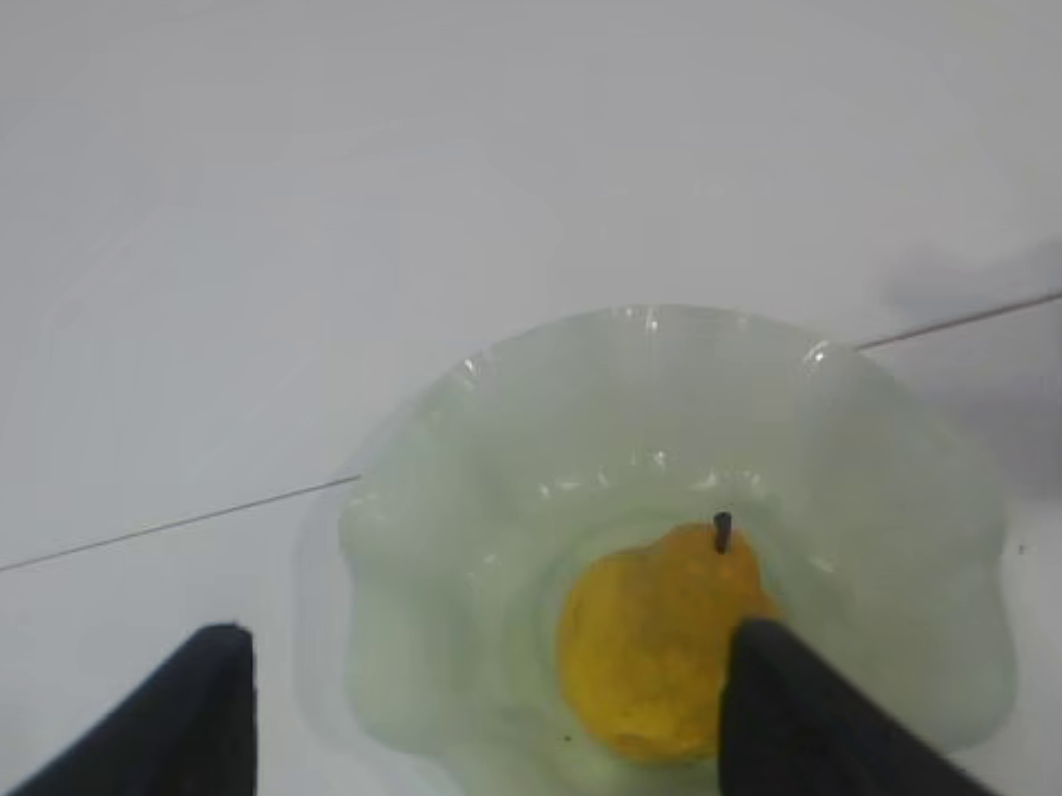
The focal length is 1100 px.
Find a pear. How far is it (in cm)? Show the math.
Position in the image: (647, 647)
Edge pixels: (565, 694), (776, 609)
Size in pixels = sqrt((776 - 565)^2 + (694 - 609)^2) = 227 px
Actual size ≈ 7.1 cm
Depth = focal length * actual size / size in pixels = 1100 * 7.1 / 227 = 34.4 cm
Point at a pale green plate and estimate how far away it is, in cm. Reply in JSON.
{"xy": [421, 493], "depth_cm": 40.5}
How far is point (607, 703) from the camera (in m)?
0.338
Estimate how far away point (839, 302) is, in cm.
48.8
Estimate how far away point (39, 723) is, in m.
0.416
